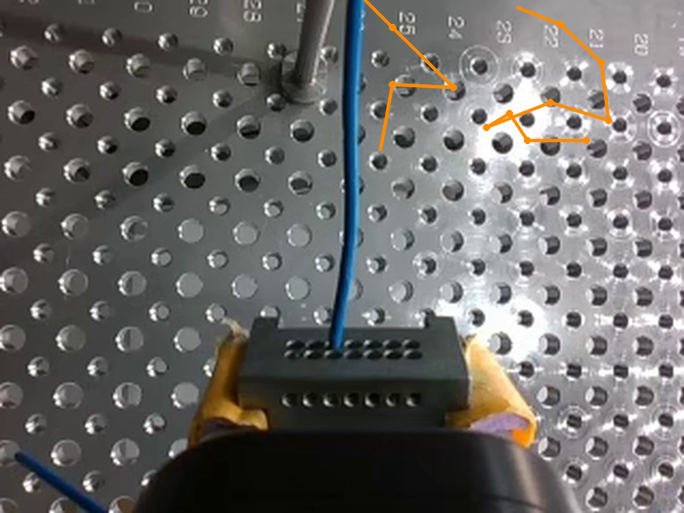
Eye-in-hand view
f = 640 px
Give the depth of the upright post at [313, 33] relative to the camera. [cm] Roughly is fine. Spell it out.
twenty centimetres
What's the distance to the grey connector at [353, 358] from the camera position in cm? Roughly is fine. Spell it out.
twelve centimetres
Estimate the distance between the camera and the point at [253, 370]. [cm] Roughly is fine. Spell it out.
twelve centimetres
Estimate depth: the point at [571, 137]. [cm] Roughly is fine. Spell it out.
twenty-six centimetres
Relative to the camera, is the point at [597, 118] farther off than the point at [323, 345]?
yes
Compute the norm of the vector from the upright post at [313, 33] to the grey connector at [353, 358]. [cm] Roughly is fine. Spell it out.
twelve centimetres
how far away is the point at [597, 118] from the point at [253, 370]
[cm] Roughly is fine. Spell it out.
twenty-one centimetres
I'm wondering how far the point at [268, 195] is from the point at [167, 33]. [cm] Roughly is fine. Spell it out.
seven centimetres
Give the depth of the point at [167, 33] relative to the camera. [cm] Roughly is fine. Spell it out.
twenty-four centimetres
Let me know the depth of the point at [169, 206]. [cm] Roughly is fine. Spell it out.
twenty-four centimetres
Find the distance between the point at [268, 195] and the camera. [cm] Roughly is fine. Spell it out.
twenty-four centimetres
